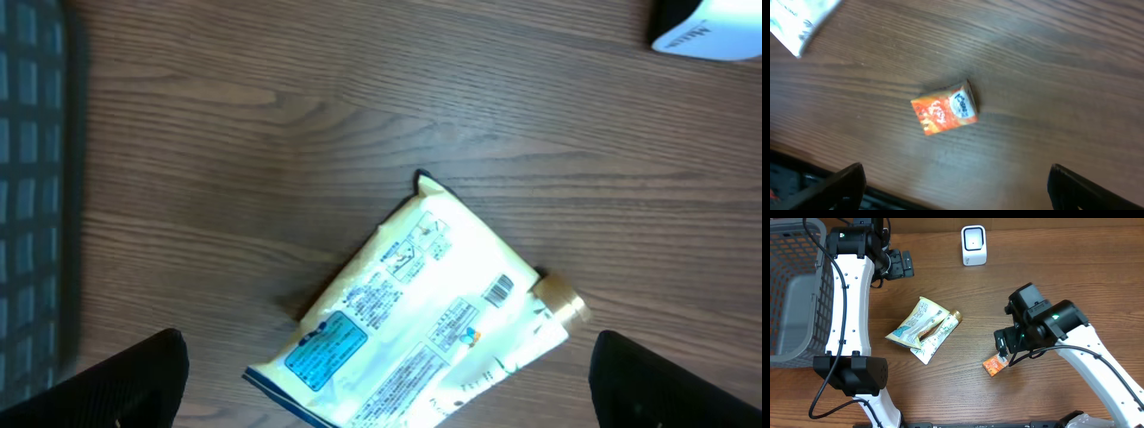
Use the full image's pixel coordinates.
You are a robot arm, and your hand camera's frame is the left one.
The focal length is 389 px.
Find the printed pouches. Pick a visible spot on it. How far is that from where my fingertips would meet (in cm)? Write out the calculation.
Where the fingertips would meet: pixel (378, 351), depth ≈ 9.5 cm
Printed pouches: pixel (418, 310), depth ≈ 30.9 cm
Forward = object depth − fingertip depth = 30.9 − 9.5 = 21.4 cm
Right of the fingertips ≈ 3.0 cm
Down from the fingertips ≈ 4.3 cm
Total distance = √(forward² + right² + down²) = √(21.4² + 3.0² + 4.3²) = 22.0 cm
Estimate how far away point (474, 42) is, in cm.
31.7
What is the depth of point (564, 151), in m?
0.332
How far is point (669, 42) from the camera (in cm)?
30.5
